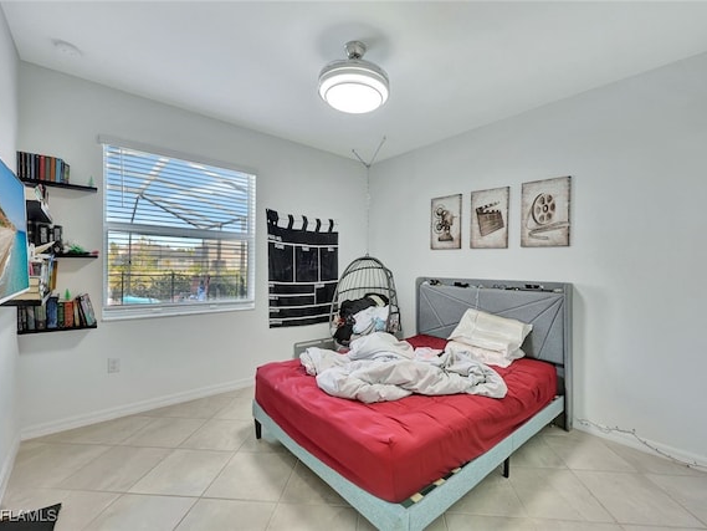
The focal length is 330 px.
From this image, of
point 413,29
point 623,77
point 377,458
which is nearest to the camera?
point 377,458

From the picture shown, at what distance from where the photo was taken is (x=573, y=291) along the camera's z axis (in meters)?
2.62

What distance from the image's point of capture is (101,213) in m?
2.77

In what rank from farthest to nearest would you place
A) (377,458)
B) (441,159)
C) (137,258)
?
(441,159), (137,258), (377,458)

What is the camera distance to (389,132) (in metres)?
3.49

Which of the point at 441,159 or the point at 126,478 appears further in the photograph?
the point at 441,159

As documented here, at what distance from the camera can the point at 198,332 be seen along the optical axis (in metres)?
3.24

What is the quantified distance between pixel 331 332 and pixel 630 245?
9.72ft

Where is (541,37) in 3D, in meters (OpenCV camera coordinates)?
(1.16, -1.40, 1.99)

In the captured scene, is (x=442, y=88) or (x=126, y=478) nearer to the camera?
(x=126, y=478)

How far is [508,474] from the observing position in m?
1.98

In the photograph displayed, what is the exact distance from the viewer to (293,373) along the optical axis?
234 centimetres

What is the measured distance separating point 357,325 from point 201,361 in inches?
61.4

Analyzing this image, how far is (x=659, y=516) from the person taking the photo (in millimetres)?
1639

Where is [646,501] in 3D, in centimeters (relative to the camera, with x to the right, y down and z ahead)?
(162, 130, 175)

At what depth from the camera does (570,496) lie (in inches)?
70.9

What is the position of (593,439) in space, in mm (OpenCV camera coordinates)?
(1814, 1313, 2414)

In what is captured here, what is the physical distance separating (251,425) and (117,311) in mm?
1473

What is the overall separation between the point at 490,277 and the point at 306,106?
92.4 inches

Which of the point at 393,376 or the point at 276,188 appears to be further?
the point at 276,188

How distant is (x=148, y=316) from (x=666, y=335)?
4.00m

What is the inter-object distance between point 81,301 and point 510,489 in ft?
10.5

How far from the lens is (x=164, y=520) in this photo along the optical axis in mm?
1710
